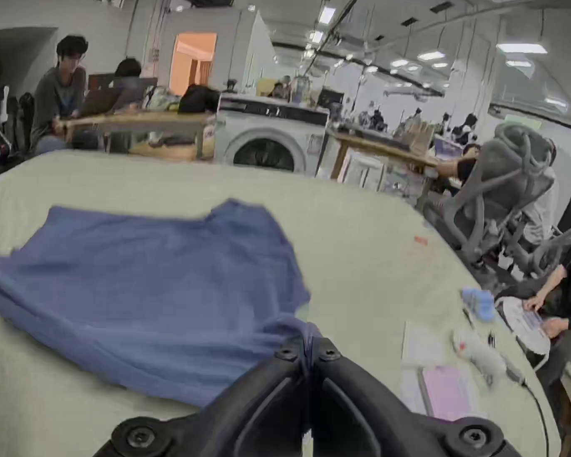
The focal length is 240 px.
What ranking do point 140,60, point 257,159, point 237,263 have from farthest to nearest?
point 140,60
point 257,159
point 237,263

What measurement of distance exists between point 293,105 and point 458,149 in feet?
4.28

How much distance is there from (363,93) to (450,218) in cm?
722.3

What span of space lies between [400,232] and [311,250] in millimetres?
345

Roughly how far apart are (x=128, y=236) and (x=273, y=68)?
796.6 centimetres

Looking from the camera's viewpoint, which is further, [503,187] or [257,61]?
[257,61]

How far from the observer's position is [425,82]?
581.2 centimetres

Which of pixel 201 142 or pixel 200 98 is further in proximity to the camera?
pixel 201 142

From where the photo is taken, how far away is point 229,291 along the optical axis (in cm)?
35.9

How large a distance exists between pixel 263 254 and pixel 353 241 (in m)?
0.25

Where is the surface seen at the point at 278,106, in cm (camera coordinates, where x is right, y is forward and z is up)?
(-4.5, 111.5, 61.9)

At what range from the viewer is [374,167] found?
2109 millimetres

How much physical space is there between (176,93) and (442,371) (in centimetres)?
161.0

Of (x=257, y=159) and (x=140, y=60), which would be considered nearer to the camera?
(x=257, y=159)

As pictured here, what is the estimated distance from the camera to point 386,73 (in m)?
6.12

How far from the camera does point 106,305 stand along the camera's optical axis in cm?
28.9

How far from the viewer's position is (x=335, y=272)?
461 millimetres

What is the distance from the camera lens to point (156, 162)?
0.91 metres

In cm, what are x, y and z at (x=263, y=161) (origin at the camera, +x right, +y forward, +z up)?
(-12.7, 130.2, 37.5)

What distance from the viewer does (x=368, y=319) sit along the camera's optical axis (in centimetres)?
36.3

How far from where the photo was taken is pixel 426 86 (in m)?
5.81

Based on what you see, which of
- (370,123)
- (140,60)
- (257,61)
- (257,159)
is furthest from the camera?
(370,123)

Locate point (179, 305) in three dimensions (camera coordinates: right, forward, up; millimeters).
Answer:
(-161, 325, -113)
